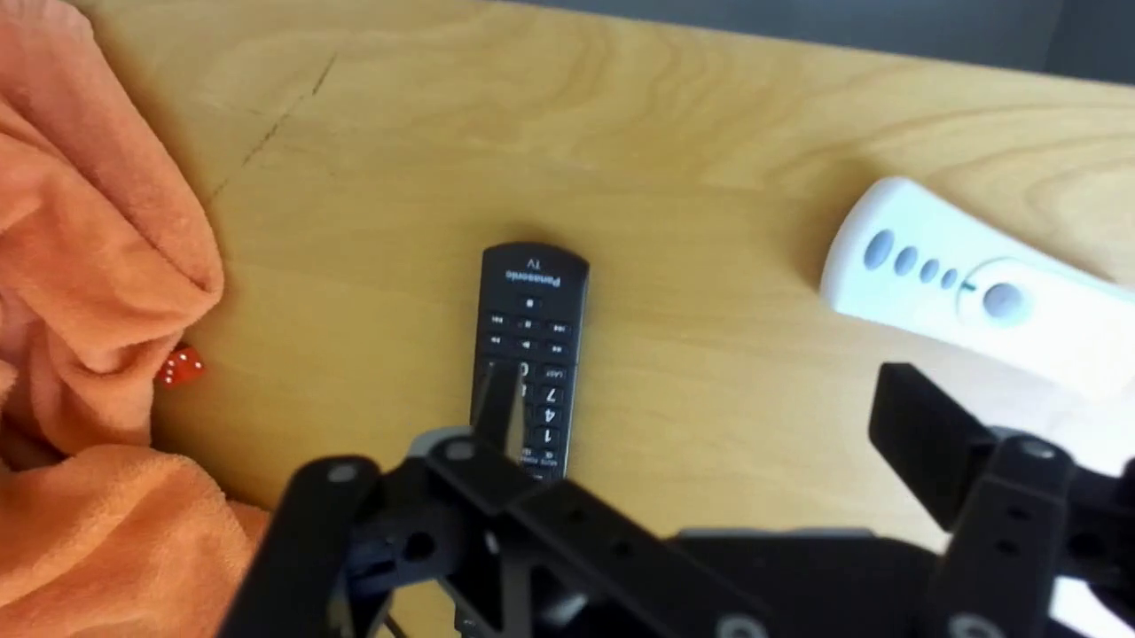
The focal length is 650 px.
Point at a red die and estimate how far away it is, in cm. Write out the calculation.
Location: (180, 366)
Edge pixels: (165, 386), (197, 351)
Size in pixels = sqrt((197 - 165)**2 + (386 - 351)**2) = 47 px
Physical size ~ 2.4 cm
Depth = focal length * physical size / size in pixels = 650 * 2.4 / 47 = 33.2 cm
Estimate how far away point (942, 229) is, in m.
0.264
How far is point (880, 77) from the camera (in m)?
0.280
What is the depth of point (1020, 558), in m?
0.082
